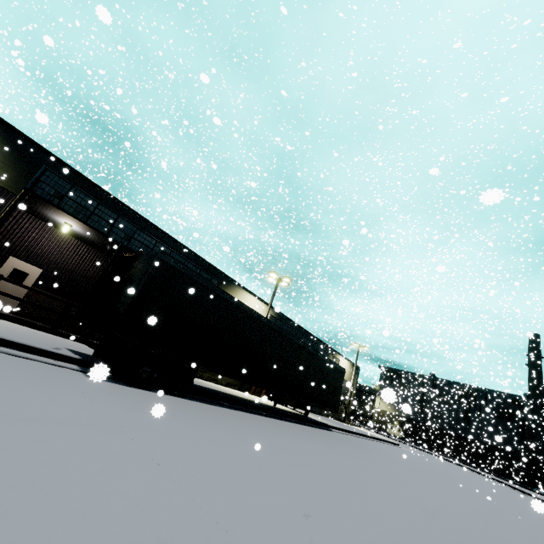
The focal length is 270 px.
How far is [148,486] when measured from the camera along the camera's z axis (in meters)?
2.74

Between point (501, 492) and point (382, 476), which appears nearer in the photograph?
point (382, 476)

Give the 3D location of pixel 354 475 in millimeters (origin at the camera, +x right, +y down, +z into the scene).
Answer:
(2064, 5069, 6773)

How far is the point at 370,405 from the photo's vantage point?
7331 cm

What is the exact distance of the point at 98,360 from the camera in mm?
8547

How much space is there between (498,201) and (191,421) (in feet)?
22.2

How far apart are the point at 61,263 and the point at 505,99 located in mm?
20101

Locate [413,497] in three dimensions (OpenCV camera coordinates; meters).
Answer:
(3.51, 5.59, 6.74)

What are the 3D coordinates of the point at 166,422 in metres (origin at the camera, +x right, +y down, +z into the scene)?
(-2.09, 2.96, 5.37)

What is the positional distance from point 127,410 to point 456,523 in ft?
23.6

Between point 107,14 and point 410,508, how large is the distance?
8.92 m

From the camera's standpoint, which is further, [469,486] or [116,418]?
[469,486]

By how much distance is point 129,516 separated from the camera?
2.20 meters

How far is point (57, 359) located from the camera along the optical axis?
7.26 metres

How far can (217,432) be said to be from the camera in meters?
6.08

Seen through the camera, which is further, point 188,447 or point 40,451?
point 188,447

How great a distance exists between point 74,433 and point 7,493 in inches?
60.4

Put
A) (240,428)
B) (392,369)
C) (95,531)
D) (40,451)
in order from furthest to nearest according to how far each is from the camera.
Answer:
(392,369), (240,428), (40,451), (95,531)

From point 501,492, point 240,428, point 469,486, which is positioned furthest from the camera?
point 501,492

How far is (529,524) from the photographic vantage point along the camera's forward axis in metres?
8.98

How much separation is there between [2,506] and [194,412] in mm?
5980

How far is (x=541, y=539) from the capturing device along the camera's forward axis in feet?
24.0

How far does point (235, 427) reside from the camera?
731 cm
